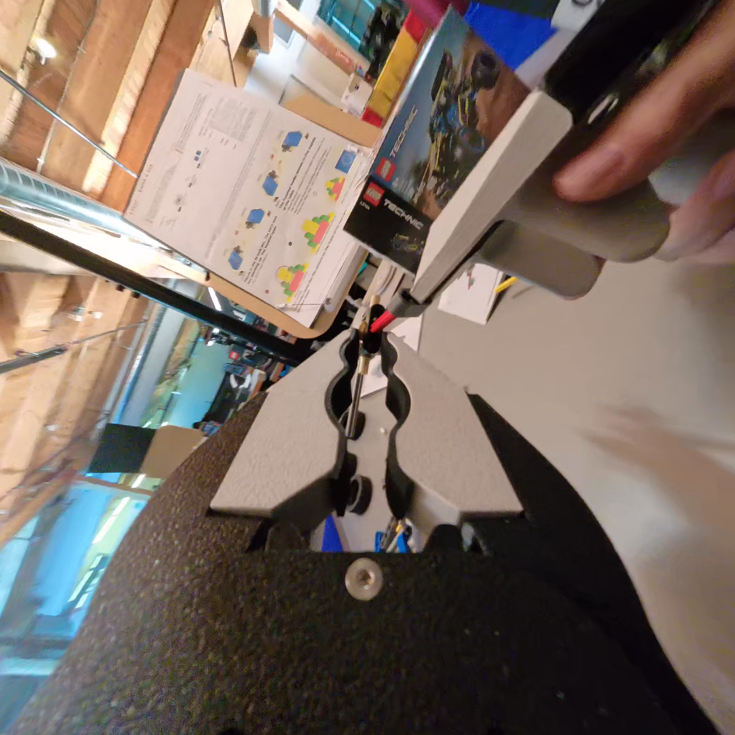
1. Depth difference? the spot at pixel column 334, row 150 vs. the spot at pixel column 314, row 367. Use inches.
14.5
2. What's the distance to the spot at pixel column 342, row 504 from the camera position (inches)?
14.6
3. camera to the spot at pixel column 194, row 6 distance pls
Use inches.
161.4
